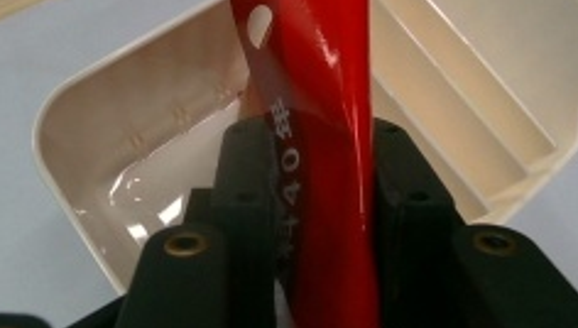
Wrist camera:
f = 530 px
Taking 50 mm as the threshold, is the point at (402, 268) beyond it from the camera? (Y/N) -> Y
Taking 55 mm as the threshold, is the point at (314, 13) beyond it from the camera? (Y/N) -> Y
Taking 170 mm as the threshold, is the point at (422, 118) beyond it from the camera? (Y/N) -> Y
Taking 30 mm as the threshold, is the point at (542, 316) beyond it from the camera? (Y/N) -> Y
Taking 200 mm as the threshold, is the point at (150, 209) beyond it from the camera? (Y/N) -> Y
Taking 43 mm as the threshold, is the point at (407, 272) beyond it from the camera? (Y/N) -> Y
